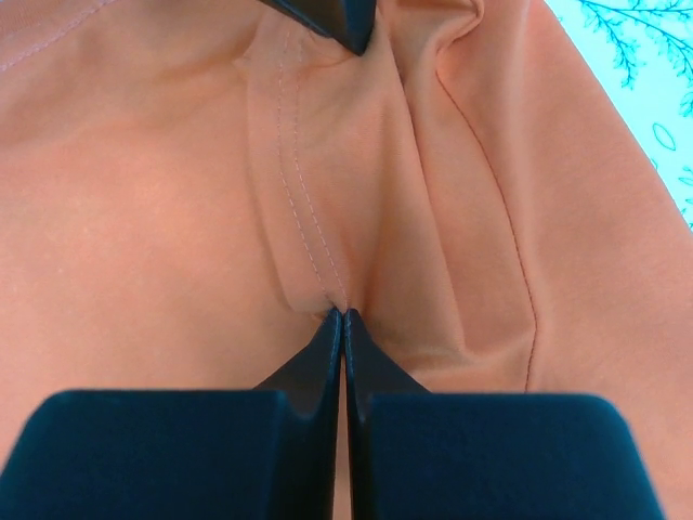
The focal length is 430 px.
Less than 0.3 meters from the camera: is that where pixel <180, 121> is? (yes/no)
Yes

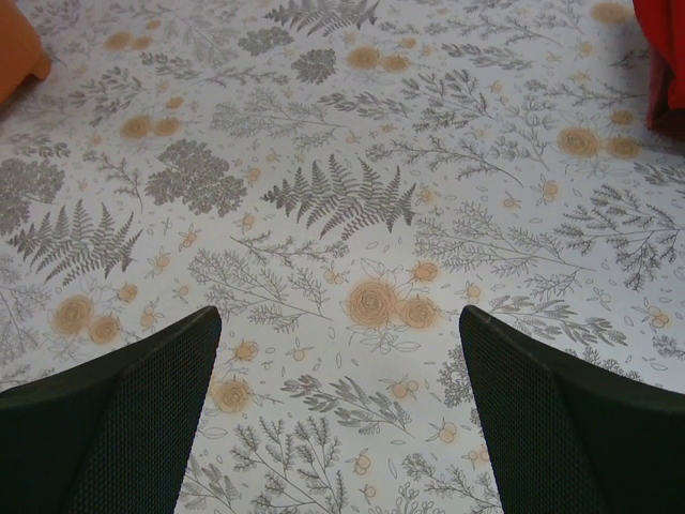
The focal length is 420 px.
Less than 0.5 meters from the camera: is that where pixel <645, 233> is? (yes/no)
Yes

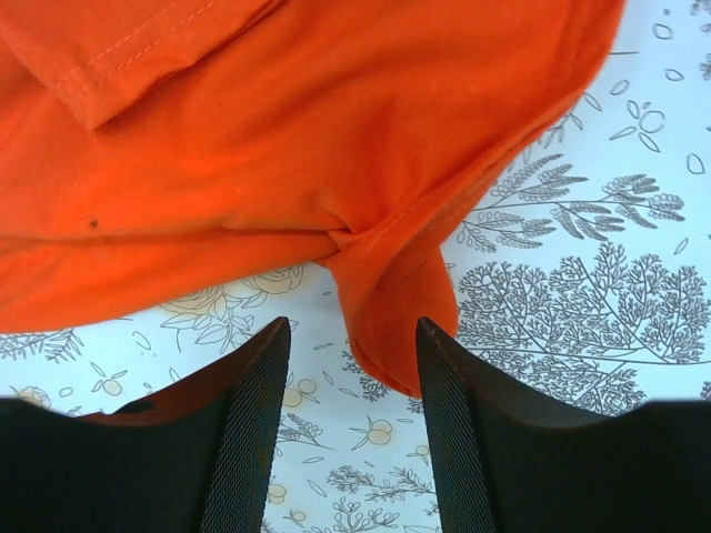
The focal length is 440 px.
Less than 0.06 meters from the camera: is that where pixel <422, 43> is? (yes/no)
No

